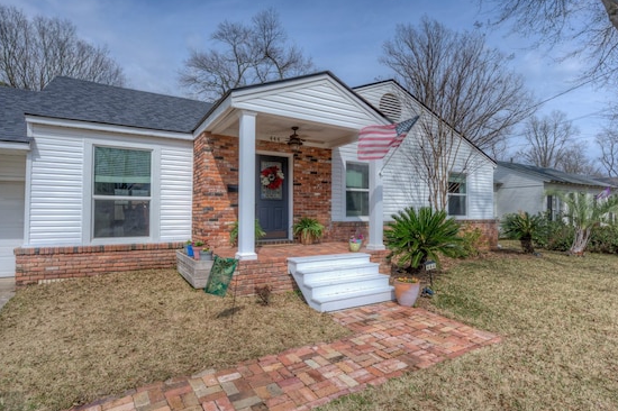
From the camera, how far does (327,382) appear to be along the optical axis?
271cm

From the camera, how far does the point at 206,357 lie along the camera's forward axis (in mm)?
3164

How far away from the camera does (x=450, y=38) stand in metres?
9.17

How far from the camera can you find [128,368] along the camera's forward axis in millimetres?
2960

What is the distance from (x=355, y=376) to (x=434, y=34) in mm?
9559

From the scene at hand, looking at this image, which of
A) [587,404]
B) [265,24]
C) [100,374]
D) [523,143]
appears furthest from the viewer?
[523,143]

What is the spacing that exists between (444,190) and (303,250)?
5.40m

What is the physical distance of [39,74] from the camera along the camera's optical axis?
1734 centimetres

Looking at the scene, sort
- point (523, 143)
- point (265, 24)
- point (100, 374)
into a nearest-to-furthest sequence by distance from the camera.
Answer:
1. point (100, 374)
2. point (265, 24)
3. point (523, 143)

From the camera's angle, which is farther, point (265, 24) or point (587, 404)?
point (265, 24)

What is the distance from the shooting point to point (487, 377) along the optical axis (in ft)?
8.95

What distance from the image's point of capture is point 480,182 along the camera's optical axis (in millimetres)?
11287

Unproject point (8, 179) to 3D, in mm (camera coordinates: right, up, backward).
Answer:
(-6021, 530, -6755)

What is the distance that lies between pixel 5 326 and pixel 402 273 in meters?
6.14

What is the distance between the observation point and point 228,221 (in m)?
7.00

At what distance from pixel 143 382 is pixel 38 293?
3.97 meters

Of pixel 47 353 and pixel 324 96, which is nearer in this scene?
pixel 47 353

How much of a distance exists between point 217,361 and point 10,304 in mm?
3919

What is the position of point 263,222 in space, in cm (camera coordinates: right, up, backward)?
(-105, -41, -766)

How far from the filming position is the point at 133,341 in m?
3.54

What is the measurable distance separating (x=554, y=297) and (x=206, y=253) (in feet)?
19.2

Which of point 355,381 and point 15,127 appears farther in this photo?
point 15,127

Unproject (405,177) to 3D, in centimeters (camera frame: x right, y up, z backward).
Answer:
(299, 85, -995)
